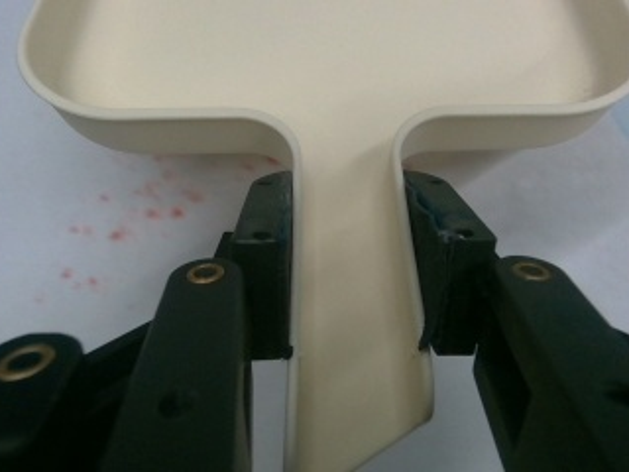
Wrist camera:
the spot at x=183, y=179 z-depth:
16.9 cm.
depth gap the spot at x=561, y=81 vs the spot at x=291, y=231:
4.3 cm.
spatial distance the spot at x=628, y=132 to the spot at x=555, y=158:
3.1 cm.
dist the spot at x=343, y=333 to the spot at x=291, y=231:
2.7 cm.
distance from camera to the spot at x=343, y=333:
9.9 cm.
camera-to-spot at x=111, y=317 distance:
15.5 cm.
